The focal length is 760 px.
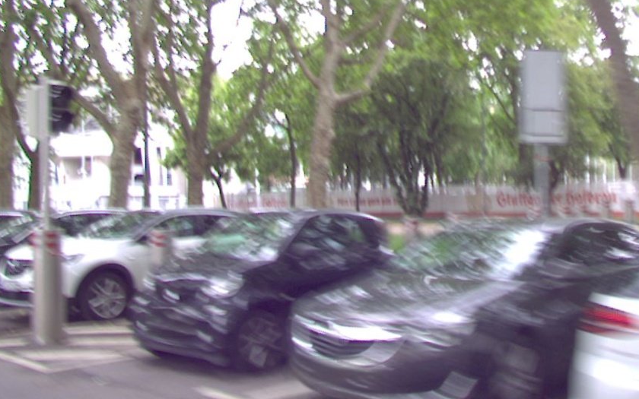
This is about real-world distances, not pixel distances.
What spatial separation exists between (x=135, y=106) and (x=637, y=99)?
13.2m

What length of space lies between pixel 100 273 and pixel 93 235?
0.52 m

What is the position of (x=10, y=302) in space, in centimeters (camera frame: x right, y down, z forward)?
(-421, 138, 1083)

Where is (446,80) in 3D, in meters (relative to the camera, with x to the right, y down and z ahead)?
(7.04, -6.39, 41.44)

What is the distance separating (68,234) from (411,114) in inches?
1611

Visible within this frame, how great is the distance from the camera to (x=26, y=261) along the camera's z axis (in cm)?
1039

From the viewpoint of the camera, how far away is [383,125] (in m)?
45.9

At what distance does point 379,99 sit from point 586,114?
14.0m

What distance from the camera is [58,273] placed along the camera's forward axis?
8946 mm

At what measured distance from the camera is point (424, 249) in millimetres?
6119

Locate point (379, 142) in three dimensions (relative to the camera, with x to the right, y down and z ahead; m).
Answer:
(3.93, -3.58, 48.37)

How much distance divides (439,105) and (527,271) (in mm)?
42770

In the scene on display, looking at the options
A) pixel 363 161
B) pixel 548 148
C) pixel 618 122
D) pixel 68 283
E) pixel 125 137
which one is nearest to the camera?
pixel 68 283

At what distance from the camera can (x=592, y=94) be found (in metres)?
39.0

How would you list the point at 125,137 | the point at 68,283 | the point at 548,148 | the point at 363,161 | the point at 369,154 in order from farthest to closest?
the point at 369,154 → the point at 363,161 → the point at 548,148 → the point at 125,137 → the point at 68,283

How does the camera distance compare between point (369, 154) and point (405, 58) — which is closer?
point (405, 58)

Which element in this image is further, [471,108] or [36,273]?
[471,108]

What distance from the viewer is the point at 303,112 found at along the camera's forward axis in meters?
61.9

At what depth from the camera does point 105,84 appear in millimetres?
46947

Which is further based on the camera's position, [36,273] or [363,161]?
[363,161]

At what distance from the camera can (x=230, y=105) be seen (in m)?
56.4

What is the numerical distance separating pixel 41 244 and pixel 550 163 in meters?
36.4

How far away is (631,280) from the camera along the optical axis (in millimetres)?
4623
